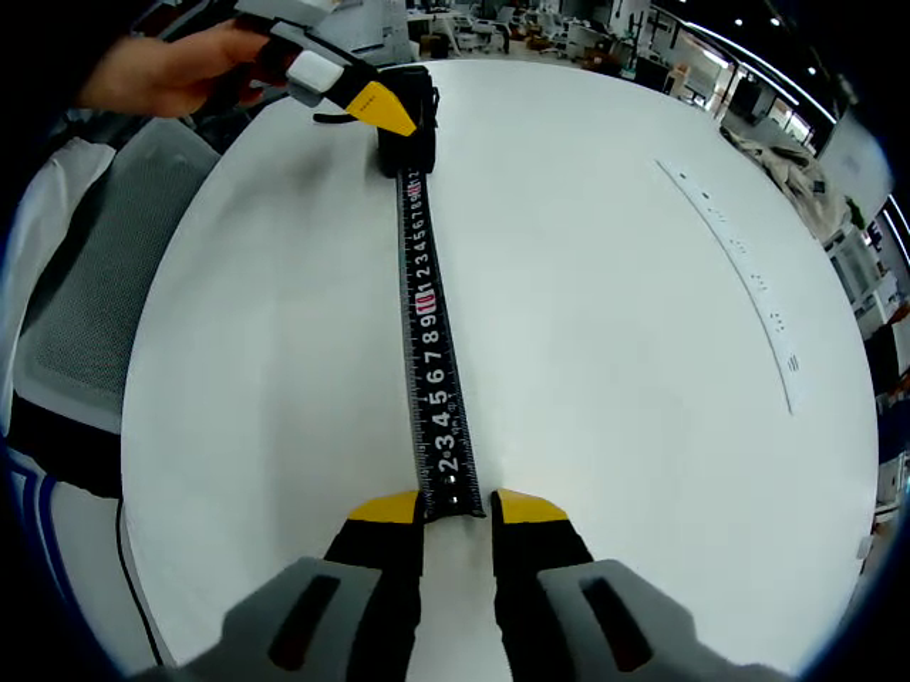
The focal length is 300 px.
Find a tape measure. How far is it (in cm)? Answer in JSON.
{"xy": [444, 455], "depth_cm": 12.0}
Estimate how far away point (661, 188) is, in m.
0.22
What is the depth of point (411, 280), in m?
0.16
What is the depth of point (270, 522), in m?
0.12
